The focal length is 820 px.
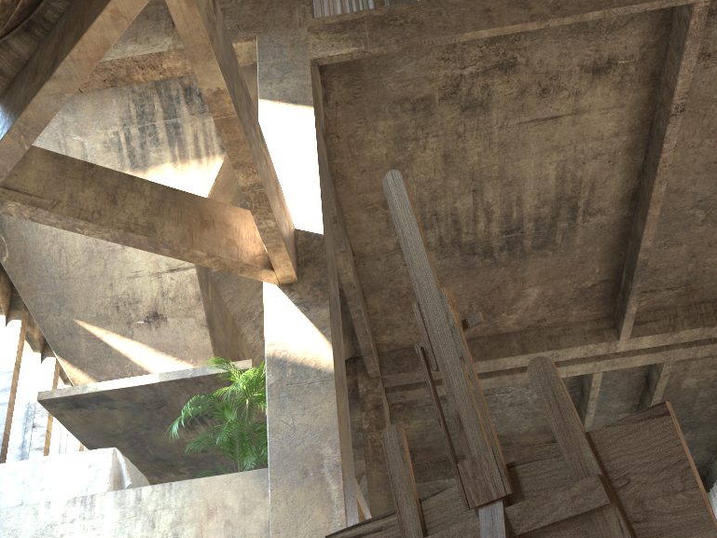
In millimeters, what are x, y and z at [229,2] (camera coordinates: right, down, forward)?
(-1545, -3200, 10469)

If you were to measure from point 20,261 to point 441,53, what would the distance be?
19.1 ft

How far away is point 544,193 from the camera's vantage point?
41.1 feet

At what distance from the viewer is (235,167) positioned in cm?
653

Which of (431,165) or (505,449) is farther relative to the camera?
(505,449)

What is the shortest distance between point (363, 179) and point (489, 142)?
1.86 m

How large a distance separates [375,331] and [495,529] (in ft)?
45.5

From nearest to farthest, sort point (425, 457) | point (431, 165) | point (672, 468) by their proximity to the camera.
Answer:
point (672, 468), point (431, 165), point (425, 457)

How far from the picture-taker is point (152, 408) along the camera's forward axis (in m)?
10.3

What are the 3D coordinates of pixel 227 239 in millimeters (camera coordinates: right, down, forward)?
(-1179, -258, 7529)

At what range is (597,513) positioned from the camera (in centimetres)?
120

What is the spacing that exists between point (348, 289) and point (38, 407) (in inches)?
191

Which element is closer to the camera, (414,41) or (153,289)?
(414,41)

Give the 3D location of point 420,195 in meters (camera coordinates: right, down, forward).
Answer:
(0.93, -1.08, 12.35)

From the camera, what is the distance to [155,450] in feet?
36.9

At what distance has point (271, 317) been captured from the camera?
7.54 m

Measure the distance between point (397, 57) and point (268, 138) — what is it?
7.78ft

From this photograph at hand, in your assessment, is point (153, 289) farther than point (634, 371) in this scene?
No

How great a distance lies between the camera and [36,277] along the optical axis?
1051cm

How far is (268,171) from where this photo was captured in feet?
23.4

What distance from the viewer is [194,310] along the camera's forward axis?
10.4m

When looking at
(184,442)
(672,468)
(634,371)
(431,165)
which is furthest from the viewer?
(634,371)

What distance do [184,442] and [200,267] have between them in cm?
246
